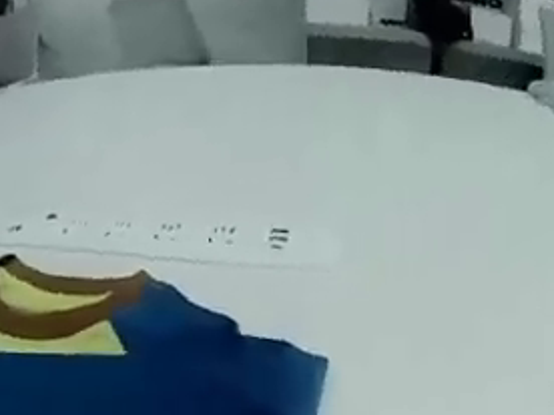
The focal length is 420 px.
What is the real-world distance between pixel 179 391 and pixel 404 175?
1.001ft

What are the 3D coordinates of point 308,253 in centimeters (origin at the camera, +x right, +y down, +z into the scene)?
(2.2, 3.2, 30.0)

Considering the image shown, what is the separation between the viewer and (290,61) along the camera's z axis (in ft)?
7.75

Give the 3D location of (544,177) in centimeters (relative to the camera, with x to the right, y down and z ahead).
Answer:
(31.9, -4.4, 42.9)

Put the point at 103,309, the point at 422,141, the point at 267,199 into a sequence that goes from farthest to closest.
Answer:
the point at 422,141 → the point at 267,199 → the point at 103,309

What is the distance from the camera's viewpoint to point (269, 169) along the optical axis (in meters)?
0.41

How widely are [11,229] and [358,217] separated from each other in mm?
304

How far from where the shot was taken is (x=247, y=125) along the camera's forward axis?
521 millimetres

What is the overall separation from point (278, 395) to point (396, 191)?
0.809 ft

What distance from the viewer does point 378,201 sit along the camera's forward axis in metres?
0.36

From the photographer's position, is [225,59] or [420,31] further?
[225,59]

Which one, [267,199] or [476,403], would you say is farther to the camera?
[267,199]

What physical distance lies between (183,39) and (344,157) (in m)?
1.63

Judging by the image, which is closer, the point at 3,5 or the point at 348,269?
the point at 348,269

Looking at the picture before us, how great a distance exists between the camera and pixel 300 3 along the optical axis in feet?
5.43

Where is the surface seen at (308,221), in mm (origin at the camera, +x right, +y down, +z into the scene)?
(25, 11, 335)

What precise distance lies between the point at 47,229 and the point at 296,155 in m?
0.26

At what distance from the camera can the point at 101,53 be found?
7.211 feet

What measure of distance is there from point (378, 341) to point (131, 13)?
1781 mm

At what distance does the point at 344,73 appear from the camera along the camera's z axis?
0.77 meters

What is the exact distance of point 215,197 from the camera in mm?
366

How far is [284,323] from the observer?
0.24m

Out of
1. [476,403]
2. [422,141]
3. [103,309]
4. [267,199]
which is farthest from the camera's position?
[422,141]
